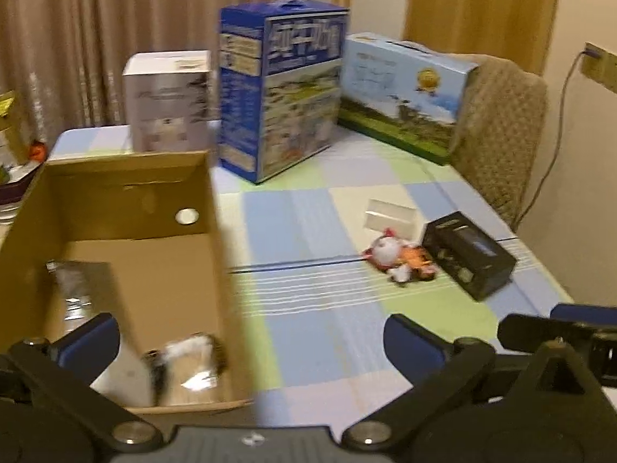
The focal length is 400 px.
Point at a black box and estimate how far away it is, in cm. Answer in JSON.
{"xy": [463, 251], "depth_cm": 48.2}
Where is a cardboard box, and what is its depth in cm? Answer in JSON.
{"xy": [280, 51], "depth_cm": 55.2}
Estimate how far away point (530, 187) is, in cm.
101.9
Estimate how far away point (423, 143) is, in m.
0.76
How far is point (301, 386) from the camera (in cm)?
37.3
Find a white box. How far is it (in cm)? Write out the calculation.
Location: (166, 85)
Opposite edges: (125, 102), (207, 100)
Apparent size = √((207 - 125)² + (102 - 100)²) = 82 px
Physical size ≈ 13.1 cm
Distance = focal length × physical size / apparent size = 400 × 13.1 / 82 = 63.9 cm
